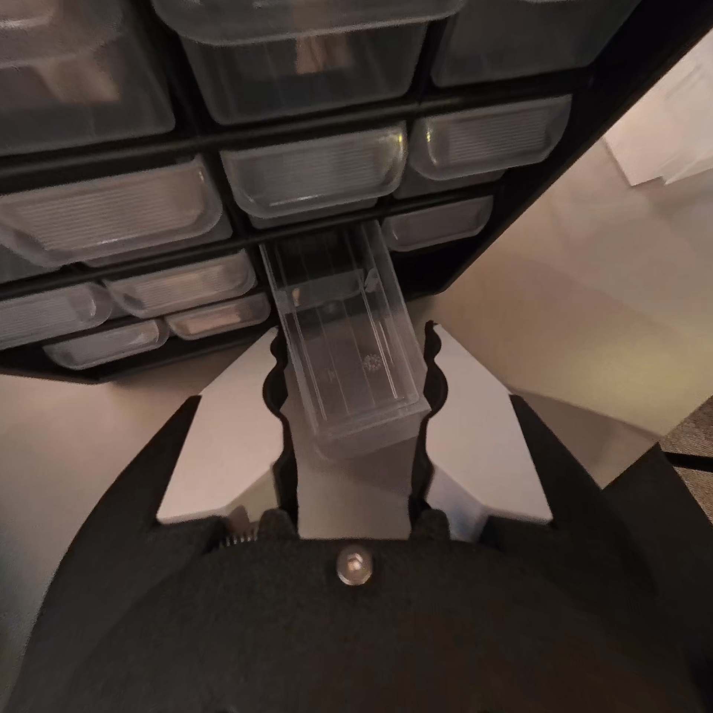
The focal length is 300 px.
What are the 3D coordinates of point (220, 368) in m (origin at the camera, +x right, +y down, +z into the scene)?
(-0.100, 0.009, 0.220)

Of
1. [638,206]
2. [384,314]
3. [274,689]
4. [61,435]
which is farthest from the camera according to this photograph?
[638,206]

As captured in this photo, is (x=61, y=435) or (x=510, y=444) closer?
(x=510, y=444)

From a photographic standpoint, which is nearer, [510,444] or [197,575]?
[197,575]

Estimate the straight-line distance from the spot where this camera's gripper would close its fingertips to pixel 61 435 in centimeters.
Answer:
21.4

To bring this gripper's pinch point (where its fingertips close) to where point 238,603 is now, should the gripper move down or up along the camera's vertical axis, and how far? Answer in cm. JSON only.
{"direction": "down", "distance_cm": 5.2}

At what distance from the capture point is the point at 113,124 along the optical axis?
68 millimetres

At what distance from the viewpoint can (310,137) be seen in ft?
0.274

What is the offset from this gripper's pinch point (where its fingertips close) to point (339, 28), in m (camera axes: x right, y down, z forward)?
(-0.003, -0.044, -0.097)

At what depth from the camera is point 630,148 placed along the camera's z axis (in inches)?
11.00

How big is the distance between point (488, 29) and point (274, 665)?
0.131m

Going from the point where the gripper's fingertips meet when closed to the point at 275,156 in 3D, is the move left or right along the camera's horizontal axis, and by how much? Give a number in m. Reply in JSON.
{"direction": "left", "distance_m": 0.023}

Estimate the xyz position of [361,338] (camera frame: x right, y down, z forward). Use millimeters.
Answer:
(2, -9, 153)

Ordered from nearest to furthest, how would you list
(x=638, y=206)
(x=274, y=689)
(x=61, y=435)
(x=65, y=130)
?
(x=274, y=689), (x=65, y=130), (x=61, y=435), (x=638, y=206)

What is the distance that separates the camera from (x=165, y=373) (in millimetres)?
215

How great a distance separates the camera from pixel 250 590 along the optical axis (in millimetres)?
46

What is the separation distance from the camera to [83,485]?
0.196 meters

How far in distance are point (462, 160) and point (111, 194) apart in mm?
105

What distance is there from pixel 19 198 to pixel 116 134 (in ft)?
0.098

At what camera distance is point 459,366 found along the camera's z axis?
0.332 feet

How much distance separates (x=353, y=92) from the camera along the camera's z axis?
77mm

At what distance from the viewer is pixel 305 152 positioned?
8.6 cm

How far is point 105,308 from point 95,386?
0.119 meters

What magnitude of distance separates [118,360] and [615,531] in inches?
9.78

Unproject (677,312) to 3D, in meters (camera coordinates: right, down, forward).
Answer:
(0.292, -0.040, 0.272)

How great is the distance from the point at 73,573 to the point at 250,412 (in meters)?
0.043

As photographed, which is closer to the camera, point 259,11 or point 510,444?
point 259,11
